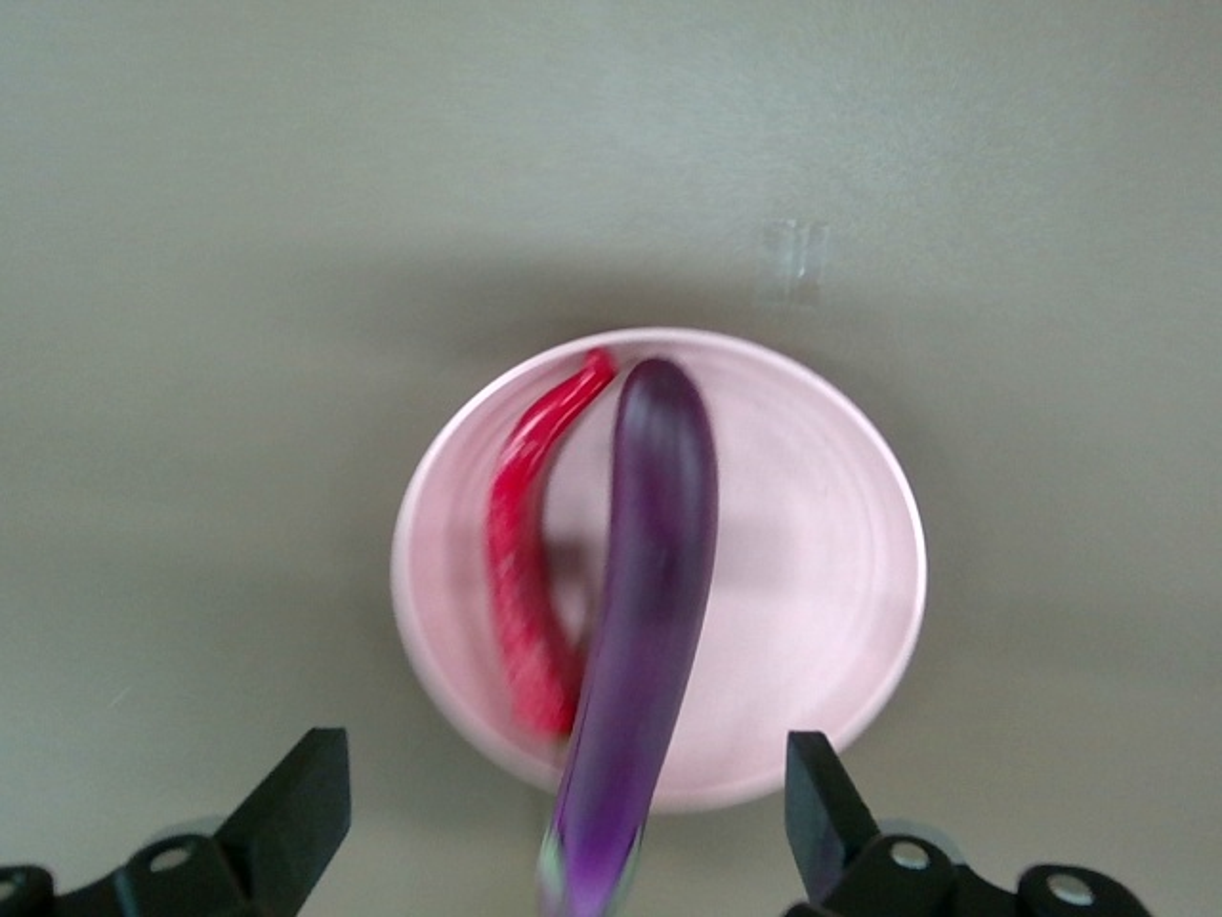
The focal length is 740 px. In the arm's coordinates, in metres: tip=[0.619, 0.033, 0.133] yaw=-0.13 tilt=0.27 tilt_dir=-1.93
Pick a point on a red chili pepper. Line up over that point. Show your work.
Red chili pepper: pixel (541, 658)
Spot straight below the gripper: (606, 535)
Error right in the image ≈ -0.028 m
Error up in the image ≈ -0.059 m
Image right, in the arm's axes = (cos(yaw), sin(yaw)) = (cos(-0.13), sin(-0.13)) = (0.992, -0.130)
Image up, in the arm's axes = (-sin(yaw), cos(yaw)) = (0.130, 0.992)
Move = error right × image right + error up × image up = -0.028 × (0.992, -0.130) + (-0.059) × (0.130, 0.992) = (-0.035, -0.055) m
New position = tip + move = (0.619, 0.033) + (-0.035, -0.055) = (0.584, -0.022) m
Length of the move = √((-0.035)² + (-0.055)²) = 0.065 m
Already lined up (within 0.02 m)? 0.065 ≥ 0.02, so no
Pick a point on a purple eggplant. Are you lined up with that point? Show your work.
Purple eggplant: pixel (663, 463)
Spot straight below the gripper: (606, 535)
Error right in the image ≈ 0.021 m
Error up in the image ≈ 0.028 m
Image right, in the arm's axes = (cos(yaw), sin(yaw)) = (cos(-0.13), sin(-0.13)) = (0.992, -0.130)
Image up, in the arm's axes = (-sin(yaw), cos(yaw)) = (0.130, 0.992)
Move = error right × image right + error up × image up = 0.021 × (0.992, -0.130) + 0.028 × (0.130, 0.992) = (0.024, 0.025) m
New position = tip + move = (0.619, 0.033) + (0.024, 0.025) = (0.643, 0.058) m
Length of the move = √(0.024² + 0.025²) = 0.035 m
Lined up (within 0.02 m)? 0.035 ≥ 0.02, so no
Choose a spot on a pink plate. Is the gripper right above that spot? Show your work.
Pink plate: pixel (816, 602)
Spot straight below the gripper: (606, 535)
Error right in the image ≈ 0.082 m
Error up in the image ≈ -0.041 m
Image right, in the arm's axes = (cos(yaw), sin(yaw)) = (cos(-0.13), sin(-0.13)) = (0.992, -0.130)
Image up, in the arm's axes = (-sin(yaw), cos(yaw)) = (0.130, 0.992)
Move = error right × image right + error up × image up = 0.082 × (0.992, -0.130) + (-0.041) × (0.130, 0.992) = (0.076, -0.051) m
New position = tip + move = (0.619, 0.033) + (0.076, -0.051) = (0.695, -0.018) m
Length of the move = √(0.076² + (-0.051)²) = 0.092 m
Lined up (within 0.02 m)? 0.092 ≥ 0.02, so no
